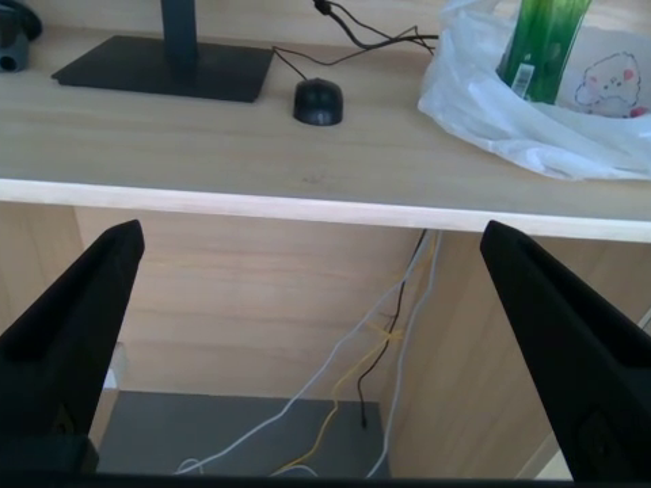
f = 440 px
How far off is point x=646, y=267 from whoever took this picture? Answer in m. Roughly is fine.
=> 0.44
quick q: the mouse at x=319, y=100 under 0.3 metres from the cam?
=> no
